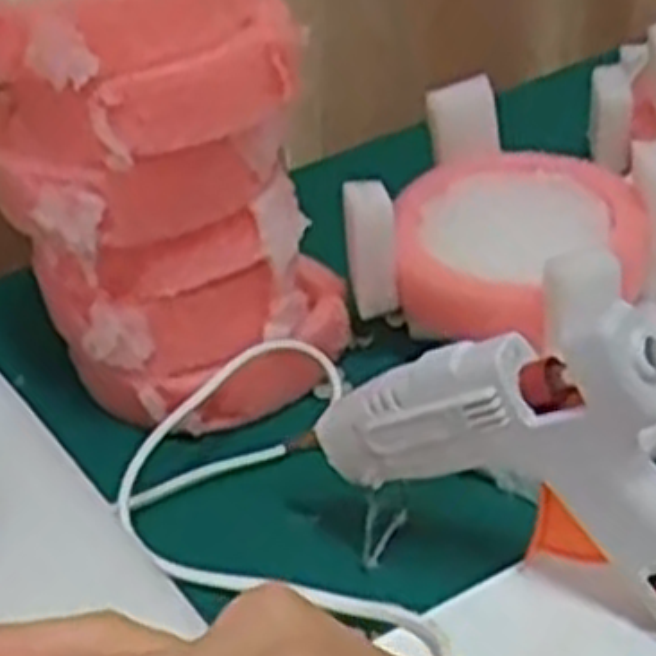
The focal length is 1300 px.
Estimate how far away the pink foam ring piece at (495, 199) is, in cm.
51.3
